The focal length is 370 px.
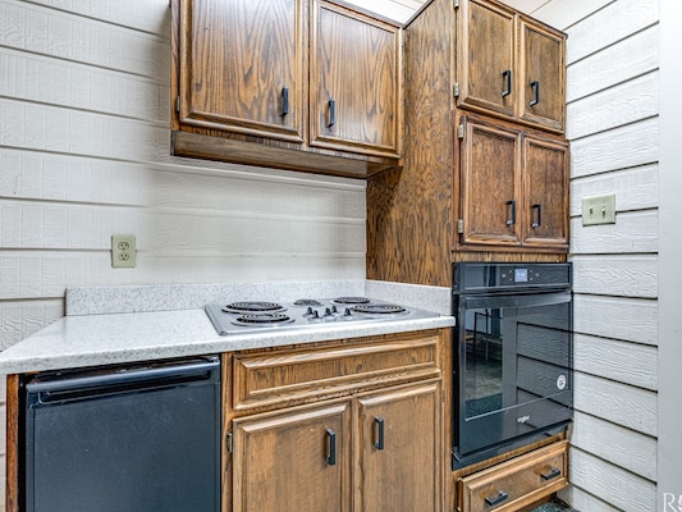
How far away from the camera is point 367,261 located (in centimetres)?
198

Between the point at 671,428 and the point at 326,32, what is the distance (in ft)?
6.61

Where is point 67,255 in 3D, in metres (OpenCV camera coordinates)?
(-1.04, 0.00, 1.39)

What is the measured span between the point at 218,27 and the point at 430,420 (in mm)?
1630

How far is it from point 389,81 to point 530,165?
2.41 feet

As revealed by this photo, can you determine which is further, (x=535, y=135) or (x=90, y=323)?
(x=535, y=135)

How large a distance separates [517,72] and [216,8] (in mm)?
1257

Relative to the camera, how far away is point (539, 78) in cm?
170

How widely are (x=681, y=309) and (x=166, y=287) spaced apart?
196 centimetres

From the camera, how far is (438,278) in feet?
4.93

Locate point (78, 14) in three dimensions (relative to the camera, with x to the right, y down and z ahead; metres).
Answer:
(-1.00, -0.92, 1.41)

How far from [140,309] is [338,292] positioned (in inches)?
35.6

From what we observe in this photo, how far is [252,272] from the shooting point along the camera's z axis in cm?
173

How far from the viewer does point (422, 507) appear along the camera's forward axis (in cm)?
134

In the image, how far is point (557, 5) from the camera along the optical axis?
1.83 m

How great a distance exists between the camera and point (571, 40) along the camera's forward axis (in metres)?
1.78

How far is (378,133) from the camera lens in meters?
1.64

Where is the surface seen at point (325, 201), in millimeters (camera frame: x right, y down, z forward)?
(-80, -278, 1900)

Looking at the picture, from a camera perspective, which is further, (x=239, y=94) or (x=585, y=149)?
(x=585, y=149)

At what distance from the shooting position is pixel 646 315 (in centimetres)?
145

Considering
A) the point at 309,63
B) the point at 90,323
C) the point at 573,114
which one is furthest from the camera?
the point at 573,114

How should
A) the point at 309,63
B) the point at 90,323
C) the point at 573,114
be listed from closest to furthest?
1. the point at 90,323
2. the point at 309,63
3. the point at 573,114

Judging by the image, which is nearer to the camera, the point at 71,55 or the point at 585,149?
the point at 71,55
